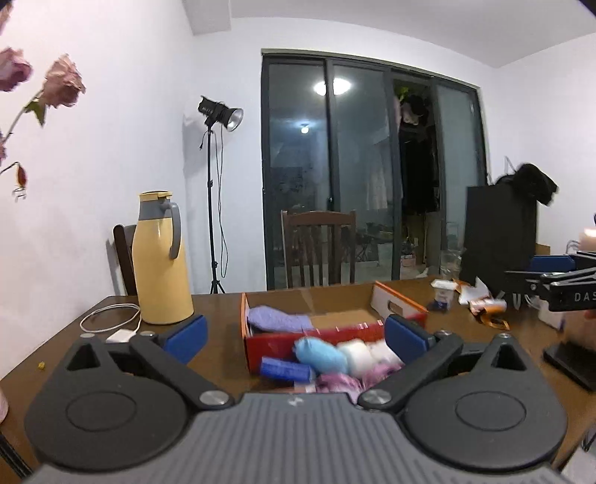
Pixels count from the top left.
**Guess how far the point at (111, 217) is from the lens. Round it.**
It's 34 inches away.

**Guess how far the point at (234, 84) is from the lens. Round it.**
It's 75 inches away.

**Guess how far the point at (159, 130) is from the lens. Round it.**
It's 53 inches away.

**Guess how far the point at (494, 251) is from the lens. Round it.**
It's 25 inches away.

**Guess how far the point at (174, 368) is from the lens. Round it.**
It's 3 inches away.

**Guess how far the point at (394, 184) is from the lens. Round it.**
It's 91 inches away.

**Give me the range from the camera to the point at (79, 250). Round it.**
Depth: 25 inches.

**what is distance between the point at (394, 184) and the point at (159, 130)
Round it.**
That's roughly 76 inches.

